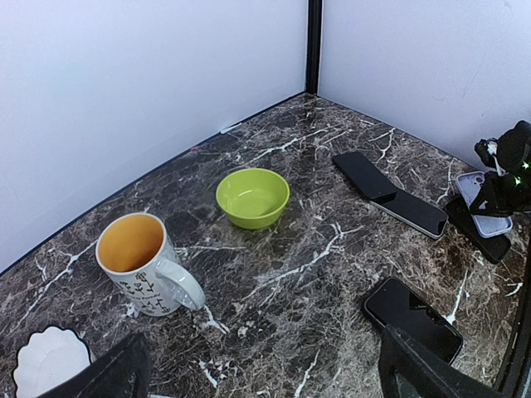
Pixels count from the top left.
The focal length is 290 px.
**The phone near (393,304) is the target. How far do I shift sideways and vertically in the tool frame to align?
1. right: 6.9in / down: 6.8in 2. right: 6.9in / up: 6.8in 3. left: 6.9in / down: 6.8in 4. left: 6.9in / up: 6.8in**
1

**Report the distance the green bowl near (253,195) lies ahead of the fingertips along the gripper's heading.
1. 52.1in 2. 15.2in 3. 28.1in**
2

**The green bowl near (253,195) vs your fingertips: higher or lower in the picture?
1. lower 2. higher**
2

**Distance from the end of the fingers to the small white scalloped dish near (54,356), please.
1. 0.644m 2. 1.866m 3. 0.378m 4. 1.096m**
3

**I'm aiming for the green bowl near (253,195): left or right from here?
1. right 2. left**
2

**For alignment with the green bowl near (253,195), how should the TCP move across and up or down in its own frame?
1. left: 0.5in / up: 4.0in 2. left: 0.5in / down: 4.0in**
2

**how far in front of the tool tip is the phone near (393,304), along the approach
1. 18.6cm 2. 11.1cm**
1

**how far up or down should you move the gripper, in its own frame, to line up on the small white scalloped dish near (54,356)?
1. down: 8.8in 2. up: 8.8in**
1

